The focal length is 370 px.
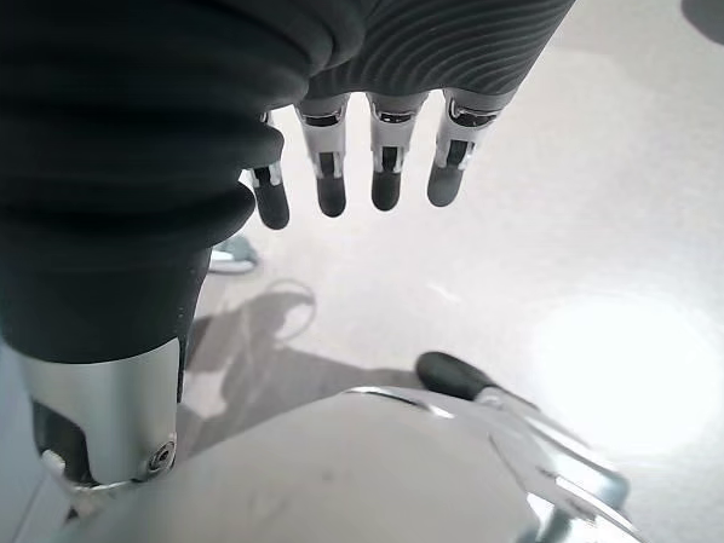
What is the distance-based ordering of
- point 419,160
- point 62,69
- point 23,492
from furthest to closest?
point 419,160
point 23,492
point 62,69

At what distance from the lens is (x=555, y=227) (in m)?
0.61

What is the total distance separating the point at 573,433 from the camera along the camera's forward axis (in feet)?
1.82

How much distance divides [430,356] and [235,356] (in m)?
0.39

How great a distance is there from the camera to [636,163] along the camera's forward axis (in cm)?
59.2

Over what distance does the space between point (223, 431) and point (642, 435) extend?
0.70 meters

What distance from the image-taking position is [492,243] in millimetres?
635

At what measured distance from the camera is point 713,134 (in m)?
0.57

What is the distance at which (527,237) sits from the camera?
0.62 m

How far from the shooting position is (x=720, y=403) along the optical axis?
509 millimetres

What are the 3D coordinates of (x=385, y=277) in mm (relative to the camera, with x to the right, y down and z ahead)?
(45, 13, 679)

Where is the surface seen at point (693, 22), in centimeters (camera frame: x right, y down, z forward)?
(54.4, -41.0, 60.2)

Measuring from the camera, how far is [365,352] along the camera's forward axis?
666mm

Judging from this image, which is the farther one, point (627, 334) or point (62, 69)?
point (627, 334)

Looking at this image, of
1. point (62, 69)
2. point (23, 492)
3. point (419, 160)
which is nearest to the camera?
point (62, 69)

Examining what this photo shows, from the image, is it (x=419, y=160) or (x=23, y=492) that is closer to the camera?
(x=23, y=492)

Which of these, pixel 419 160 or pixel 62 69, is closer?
pixel 62 69

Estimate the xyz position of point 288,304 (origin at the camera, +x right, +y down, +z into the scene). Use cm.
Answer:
(-14.3, 6.7, 72.5)

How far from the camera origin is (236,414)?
2.361 feet

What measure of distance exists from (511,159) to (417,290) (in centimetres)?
28.4

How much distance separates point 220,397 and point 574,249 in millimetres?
699

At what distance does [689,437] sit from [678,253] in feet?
0.86

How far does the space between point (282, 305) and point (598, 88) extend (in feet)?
2.23
